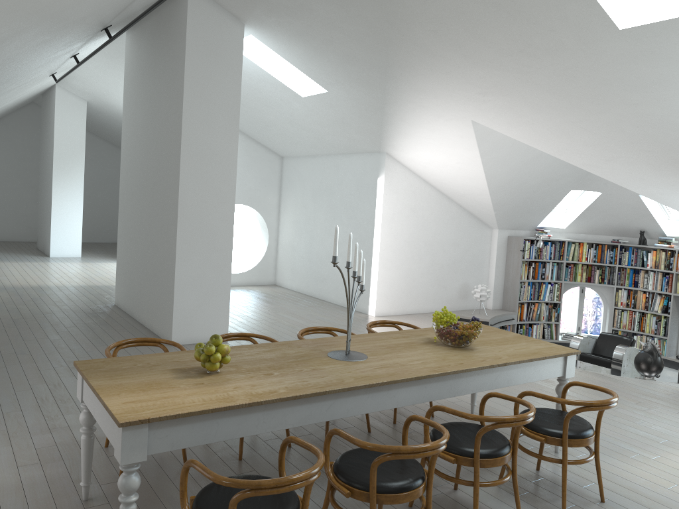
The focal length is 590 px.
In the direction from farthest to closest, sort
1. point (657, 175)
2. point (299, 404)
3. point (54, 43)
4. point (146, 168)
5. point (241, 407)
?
point (146, 168), point (657, 175), point (54, 43), point (299, 404), point (241, 407)

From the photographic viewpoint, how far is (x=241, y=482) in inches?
87.5

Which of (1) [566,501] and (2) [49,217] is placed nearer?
(1) [566,501]

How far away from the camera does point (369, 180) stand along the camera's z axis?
31.3 ft

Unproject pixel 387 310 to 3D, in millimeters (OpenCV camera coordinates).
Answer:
(779, 1193, 9519)

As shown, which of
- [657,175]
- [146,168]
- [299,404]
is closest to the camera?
[299,404]

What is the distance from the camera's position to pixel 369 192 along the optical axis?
31.3 feet

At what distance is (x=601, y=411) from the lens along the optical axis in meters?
3.73

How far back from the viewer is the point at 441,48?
5.79 m

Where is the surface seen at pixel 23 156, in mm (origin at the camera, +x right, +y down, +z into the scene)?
(-9298, -2379, 17297)

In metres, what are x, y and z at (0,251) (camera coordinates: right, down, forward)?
(-8.50, 0.37, 14.73)

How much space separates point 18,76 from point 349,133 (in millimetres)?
4502

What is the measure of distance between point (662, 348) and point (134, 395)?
10.1 meters

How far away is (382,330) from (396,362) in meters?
4.69

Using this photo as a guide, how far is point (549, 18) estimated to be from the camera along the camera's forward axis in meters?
4.74

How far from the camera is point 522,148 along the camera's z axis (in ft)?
26.3

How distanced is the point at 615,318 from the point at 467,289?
2.79 metres

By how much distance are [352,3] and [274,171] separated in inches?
254

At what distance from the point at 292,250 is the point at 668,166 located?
703 cm

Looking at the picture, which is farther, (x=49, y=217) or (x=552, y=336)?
(x=49, y=217)

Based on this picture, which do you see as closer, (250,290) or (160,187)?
(160,187)

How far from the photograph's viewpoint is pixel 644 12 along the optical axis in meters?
4.38

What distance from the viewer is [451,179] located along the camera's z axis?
9183 mm
